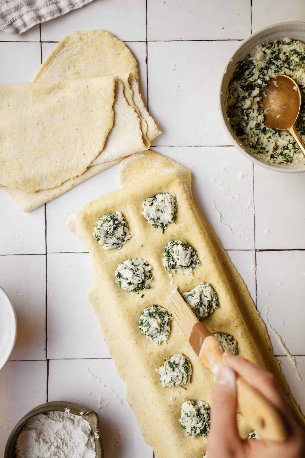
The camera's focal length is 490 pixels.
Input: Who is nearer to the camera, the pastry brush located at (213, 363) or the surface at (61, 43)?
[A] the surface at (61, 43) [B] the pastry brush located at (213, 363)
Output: [B] the pastry brush located at (213, 363)
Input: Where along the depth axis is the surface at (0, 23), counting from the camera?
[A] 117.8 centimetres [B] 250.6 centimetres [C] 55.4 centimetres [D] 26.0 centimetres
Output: [C] 55.4 centimetres
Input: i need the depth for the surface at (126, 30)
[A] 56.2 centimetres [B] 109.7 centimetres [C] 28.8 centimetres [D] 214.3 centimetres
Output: [A] 56.2 centimetres
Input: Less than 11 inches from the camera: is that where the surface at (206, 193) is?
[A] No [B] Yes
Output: [A] No
